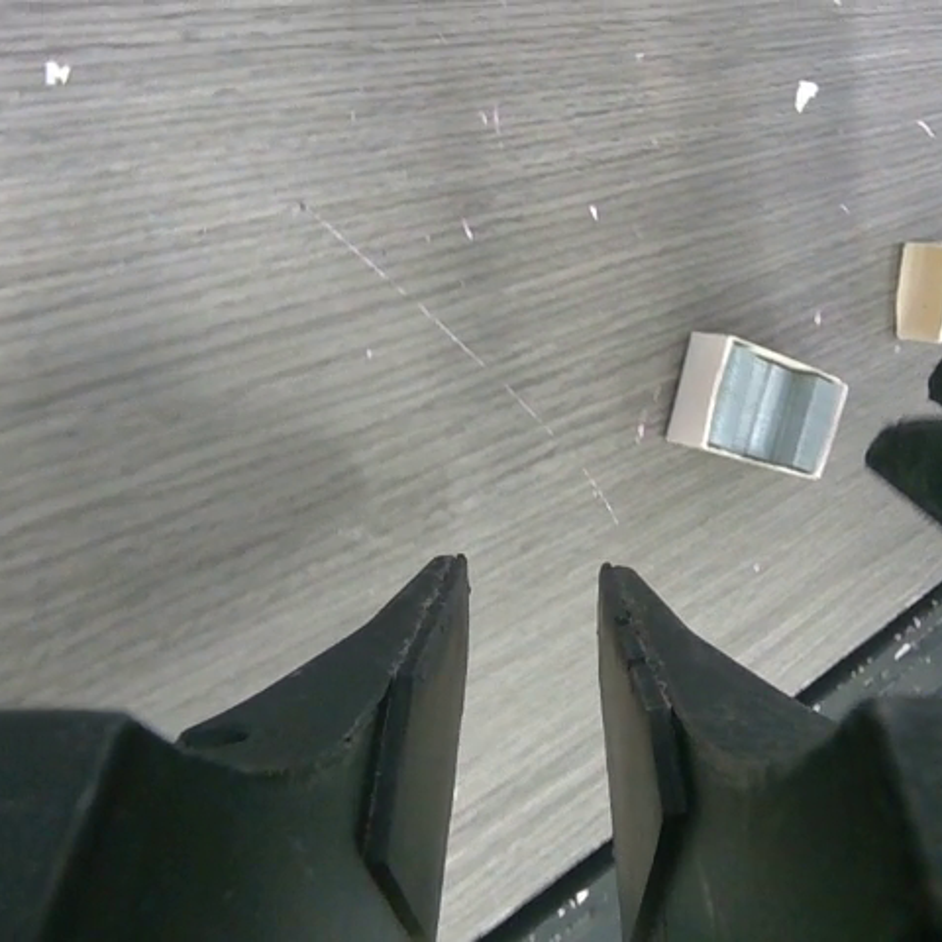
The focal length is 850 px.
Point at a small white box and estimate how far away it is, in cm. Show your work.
Position in the image: (760, 403)
Edges: (743, 459), (772, 351)
Size in pixels = sqrt((772 - 743)^2 + (459 - 351)^2) = 112 px
Physical size: about 3.0 cm
Distance from the camera = focal length * physical size / size in pixels = 850 * 3.0 / 112 = 22.8 cm
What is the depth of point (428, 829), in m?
0.098
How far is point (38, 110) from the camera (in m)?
0.123
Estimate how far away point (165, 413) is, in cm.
14.4
